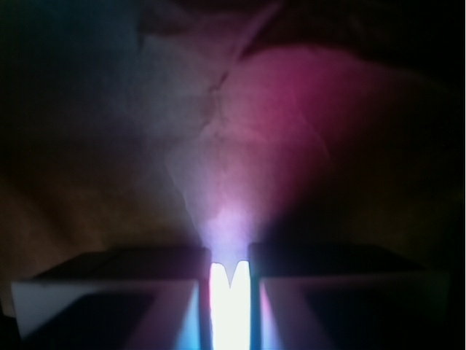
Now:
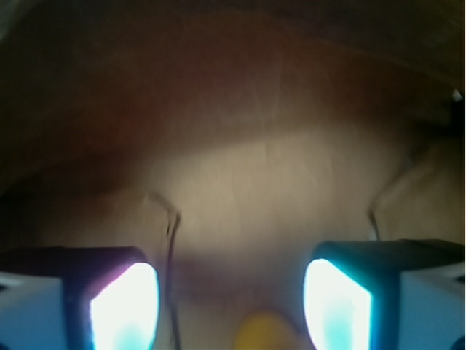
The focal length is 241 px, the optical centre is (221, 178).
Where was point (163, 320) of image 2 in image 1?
out of view
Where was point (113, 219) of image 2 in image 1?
out of view
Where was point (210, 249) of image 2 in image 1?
out of view
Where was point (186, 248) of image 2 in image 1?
out of view
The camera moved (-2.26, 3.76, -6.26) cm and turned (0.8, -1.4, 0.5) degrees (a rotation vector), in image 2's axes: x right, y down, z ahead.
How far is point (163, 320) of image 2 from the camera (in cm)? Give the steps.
Match in image 1: out of view, so can't triangulate
Depth by eye ≈ 11.1 cm
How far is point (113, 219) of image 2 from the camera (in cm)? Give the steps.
Match in image 1: out of view, so can't triangulate
Depth by eye ≈ 11.9 cm
